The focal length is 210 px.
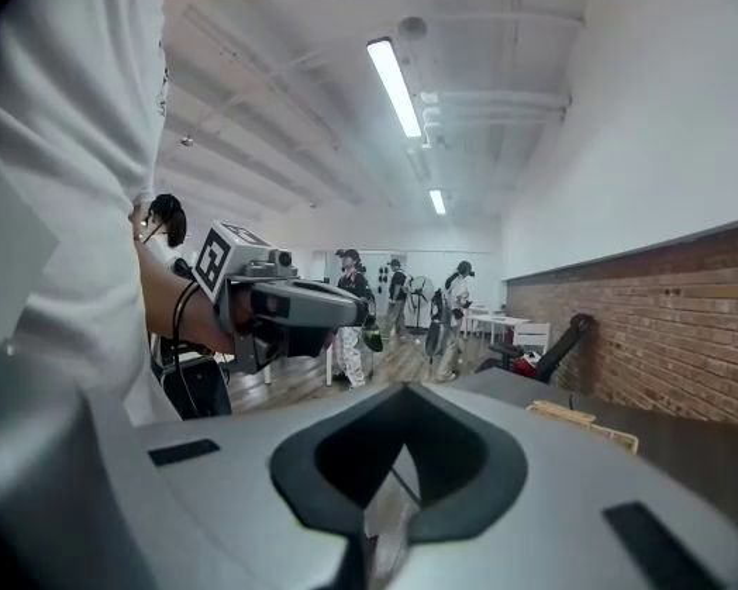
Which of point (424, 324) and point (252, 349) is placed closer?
point (252, 349)

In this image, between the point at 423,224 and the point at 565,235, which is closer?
the point at 565,235

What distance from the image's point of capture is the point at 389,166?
12.545ft

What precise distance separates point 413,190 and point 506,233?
94.48 inches

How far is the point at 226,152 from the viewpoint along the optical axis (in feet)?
12.344

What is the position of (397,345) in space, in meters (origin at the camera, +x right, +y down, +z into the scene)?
(0.571, 1.038, 4.253)

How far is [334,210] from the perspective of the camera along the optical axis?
19.958 ft

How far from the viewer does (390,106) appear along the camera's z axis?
7.198 ft

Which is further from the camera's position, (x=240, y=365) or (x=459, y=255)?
(x=459, y=255)

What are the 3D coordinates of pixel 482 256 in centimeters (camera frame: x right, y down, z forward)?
(279.3, -93.4, 472.4)

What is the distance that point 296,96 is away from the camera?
2121 millimetres

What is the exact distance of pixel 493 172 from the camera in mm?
2814

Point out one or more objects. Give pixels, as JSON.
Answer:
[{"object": "box", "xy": [585, 423]}]

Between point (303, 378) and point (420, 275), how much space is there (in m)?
3.875

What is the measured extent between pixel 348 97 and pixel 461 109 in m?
1.625

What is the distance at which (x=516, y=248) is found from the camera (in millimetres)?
3186

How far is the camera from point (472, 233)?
15.681 feet

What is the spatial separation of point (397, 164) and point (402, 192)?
123.2cm
